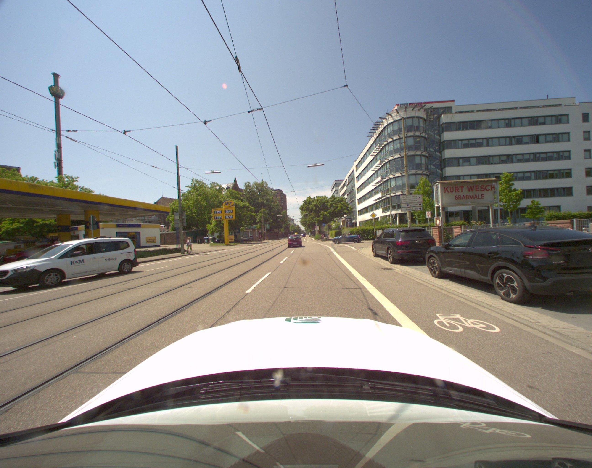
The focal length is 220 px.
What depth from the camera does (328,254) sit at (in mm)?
16532

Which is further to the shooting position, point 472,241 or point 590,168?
point 590,168

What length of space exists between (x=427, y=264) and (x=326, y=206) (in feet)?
116

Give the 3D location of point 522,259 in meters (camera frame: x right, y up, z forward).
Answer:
(4.27, -0.52, 4.26)

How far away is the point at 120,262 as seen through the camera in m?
10.7

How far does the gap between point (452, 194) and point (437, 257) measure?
11591mm

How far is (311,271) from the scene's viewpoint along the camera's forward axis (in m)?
9.20

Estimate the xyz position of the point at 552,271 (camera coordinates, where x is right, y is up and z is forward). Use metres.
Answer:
(4.53, -0.68, 3.97)

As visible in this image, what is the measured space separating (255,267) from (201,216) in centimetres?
5528

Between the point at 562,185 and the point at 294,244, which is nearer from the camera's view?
the point at 294,244

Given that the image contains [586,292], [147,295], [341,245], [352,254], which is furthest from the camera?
[341,245]

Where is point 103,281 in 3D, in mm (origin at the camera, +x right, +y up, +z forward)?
(-8130, -1986, 9143)

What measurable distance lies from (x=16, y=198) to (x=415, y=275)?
84.0ft

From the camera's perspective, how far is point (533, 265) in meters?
4.08

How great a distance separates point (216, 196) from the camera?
69.3m

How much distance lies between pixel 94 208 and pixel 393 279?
89.3 ft

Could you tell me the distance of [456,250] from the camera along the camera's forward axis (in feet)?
19.9

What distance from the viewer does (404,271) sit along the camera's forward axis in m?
8.75

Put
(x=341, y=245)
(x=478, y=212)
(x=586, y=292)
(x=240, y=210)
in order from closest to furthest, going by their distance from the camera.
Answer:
(x=586, y=292), (x=341, y=245), (x=478, y=212), (x=240, y=210)

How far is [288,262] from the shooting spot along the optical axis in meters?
12.5

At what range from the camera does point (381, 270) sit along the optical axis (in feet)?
30.3

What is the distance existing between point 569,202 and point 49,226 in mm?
88507
